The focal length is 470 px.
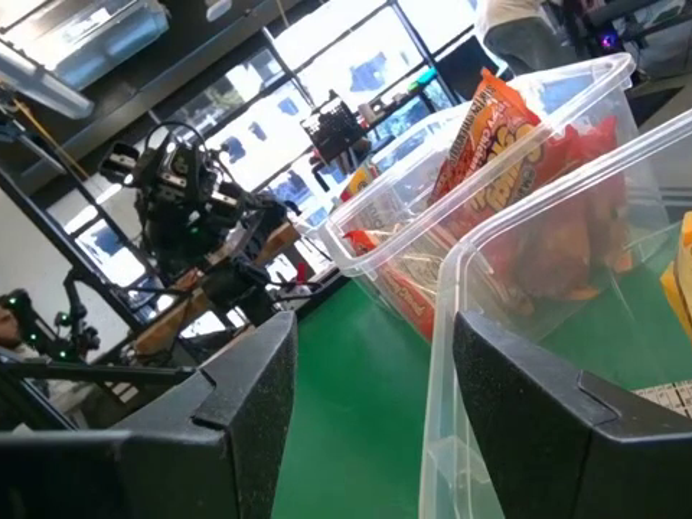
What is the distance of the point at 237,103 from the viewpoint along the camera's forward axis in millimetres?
4130

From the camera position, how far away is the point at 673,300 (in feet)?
0.67

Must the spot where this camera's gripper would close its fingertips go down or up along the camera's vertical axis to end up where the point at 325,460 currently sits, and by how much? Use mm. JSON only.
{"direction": "down", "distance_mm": 148}

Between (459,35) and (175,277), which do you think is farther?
(459,35)

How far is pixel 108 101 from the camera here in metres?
4.01

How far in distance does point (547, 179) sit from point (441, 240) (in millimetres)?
103

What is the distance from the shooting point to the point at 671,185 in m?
0.29

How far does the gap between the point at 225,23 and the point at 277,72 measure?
0.57 m

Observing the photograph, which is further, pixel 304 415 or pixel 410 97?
pixel 410 97

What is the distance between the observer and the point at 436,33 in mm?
4067

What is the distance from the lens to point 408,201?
1.876 ft

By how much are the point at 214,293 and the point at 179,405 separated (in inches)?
26.93

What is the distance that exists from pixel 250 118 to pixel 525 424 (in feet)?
14.30

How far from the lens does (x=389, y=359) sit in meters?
0.45

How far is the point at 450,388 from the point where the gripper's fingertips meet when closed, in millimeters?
66

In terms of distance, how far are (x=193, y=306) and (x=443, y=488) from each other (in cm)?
68.6

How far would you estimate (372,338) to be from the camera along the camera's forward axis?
1.655 ft

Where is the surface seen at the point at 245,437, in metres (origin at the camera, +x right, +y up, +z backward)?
(-0.014, -0.024, -0.064)

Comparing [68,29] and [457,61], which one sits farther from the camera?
[457,61]

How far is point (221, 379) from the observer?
0.07m

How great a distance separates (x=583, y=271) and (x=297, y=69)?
4143 mm

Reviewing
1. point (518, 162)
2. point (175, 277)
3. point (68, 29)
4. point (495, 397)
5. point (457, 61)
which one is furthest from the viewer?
point (457, 61)

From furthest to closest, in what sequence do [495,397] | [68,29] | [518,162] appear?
[68,29] → [518,162] → [495,397]

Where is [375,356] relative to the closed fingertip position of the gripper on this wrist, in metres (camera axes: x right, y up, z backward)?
(0.019, -0.078, -0.360)

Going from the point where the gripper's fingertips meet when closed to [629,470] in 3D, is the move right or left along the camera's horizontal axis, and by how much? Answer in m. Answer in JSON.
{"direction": "right", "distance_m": 0.023}

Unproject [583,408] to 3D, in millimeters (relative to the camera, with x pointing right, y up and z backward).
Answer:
(33, -21, -64)

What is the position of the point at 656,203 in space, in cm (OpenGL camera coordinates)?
(19.5, 3.5, -29.4)
